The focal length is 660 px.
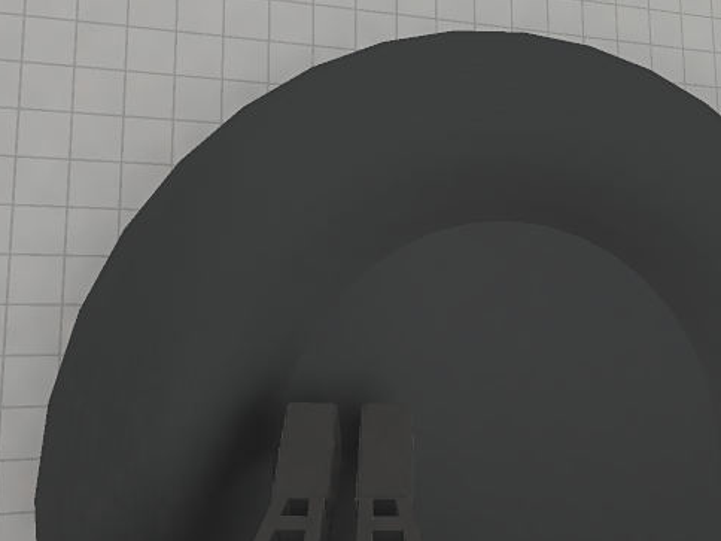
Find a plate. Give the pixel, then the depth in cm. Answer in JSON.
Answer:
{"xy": [523, 330], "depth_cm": 14.3}

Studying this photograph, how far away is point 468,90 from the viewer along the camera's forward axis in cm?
13.7

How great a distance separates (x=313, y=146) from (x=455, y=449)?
0.224ft

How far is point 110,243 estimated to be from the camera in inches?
5.21

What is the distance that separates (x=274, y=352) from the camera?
0.130 m

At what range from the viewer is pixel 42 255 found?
5.11 inches

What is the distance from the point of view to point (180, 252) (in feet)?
0.401

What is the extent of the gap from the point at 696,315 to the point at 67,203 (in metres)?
0.138

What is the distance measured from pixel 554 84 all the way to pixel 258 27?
6.5 cm

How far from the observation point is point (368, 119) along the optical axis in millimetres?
132

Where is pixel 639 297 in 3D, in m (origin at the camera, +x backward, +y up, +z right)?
(-0.150, -0.006, 0.064)

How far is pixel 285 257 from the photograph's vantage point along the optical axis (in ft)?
0.423

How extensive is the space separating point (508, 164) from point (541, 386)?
0.160 ft

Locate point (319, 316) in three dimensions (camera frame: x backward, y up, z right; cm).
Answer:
(-13.5, -0.9, -0.8)

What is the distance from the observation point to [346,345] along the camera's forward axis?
0.445ft
